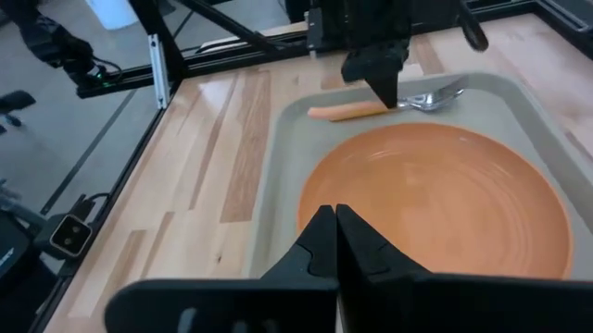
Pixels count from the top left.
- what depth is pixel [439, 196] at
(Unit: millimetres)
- Roughly 337 millimetres.
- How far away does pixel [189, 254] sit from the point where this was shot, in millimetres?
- It's about 370 millimetres away.
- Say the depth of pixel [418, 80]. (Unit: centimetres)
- I'd say 47.4 centimetres.
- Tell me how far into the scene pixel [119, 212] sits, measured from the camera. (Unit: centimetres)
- 45.0 centimetres.
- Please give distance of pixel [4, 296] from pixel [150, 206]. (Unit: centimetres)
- Roughly 18.3 centimetres.
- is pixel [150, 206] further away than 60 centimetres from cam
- nope
